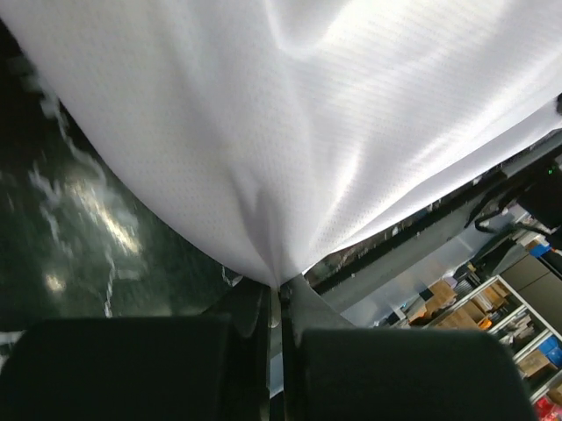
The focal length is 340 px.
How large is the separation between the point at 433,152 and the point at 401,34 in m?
0.066

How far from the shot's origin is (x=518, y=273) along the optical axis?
385.6cm

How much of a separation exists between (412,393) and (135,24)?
8.1 cm

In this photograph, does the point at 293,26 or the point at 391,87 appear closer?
the point at 293,26

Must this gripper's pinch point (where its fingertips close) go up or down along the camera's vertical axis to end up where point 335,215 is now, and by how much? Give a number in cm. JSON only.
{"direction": "up", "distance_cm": 1.9}

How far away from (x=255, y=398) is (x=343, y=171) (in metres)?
0.095

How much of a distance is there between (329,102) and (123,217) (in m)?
0.079

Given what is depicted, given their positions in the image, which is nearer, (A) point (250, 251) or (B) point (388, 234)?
(A) point (250, 251)

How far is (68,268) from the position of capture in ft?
0.376

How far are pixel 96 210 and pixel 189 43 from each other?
57 mm

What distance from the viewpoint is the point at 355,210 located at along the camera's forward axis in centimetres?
15.1

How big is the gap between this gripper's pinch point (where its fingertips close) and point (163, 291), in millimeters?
58

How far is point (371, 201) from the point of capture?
15.4 cm

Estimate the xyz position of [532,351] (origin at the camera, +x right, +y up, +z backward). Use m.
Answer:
(2.685, -1.477, -3.631)

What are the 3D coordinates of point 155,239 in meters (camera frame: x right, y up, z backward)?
(-0.048, -0.010, -0.129)

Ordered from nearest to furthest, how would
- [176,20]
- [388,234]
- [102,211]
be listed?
[176,20] → [102,211] → [388,234]

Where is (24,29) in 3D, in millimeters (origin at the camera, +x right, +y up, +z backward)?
(-47, 34, -62)

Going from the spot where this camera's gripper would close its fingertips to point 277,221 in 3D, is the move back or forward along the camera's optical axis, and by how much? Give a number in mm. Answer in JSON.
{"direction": "back", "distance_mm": 34}

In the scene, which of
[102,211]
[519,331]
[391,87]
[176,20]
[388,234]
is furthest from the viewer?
[519,331]

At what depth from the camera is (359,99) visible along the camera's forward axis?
0.405ft

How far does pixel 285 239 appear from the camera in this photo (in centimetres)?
11.8

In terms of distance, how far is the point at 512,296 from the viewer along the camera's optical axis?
3.742 meters

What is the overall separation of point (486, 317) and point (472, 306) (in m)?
0.167

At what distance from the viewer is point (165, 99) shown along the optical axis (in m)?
0.086

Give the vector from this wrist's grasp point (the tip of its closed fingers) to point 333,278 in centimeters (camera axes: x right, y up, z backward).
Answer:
(4.8, -4.0, -16.4)

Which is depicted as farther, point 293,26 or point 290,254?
point 290,254

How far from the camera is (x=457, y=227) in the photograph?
438mm
